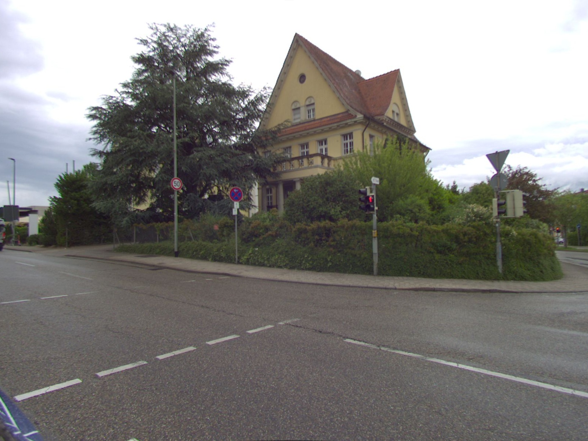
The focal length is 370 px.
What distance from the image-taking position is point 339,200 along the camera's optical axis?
1435 centimetres

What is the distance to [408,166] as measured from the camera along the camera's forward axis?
1659cm

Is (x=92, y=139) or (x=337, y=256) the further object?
(x=92, y=139)

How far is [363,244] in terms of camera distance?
1434 centimetres

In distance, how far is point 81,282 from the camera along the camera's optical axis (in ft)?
33.6

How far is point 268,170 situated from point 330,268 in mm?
12478

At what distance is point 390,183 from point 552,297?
8728 mm

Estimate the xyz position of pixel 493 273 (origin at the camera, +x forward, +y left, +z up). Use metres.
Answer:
(12.35, -6.67, -1.75)

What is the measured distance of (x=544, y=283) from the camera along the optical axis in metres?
12.0

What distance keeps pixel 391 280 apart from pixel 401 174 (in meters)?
5.92

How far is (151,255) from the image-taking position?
19.2 metres

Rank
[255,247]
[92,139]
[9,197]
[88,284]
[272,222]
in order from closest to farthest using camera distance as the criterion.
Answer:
[88,284] < [255,247] < [272,222] < [92,139] < [9,197]

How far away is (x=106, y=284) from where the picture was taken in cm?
988

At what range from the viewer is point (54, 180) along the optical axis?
95.4 ft

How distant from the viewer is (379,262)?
12.2 m

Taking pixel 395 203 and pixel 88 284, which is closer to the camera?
pixel 88 284

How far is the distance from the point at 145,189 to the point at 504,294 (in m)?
23.3

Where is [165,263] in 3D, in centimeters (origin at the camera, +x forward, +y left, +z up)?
(1566, 552, -178)

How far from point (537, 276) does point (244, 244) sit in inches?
425

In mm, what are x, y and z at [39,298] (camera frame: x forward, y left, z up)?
(7783, 5425, -1616)

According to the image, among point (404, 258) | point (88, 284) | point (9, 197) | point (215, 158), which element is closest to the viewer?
point (88, 284)

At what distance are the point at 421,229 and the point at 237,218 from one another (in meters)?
13.7

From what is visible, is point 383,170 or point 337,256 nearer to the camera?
point 337,256
